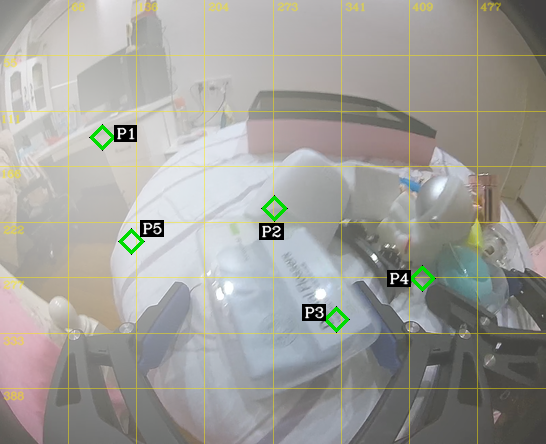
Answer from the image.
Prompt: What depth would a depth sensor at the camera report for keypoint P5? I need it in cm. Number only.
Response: 14.3

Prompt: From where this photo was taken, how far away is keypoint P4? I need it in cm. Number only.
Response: 11.0

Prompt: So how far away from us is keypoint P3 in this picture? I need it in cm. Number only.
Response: 7.0

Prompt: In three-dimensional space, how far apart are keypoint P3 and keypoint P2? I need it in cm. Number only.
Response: 6.7

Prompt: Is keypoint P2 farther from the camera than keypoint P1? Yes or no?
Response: no

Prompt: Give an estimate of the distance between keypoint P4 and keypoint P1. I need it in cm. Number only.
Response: 125.0

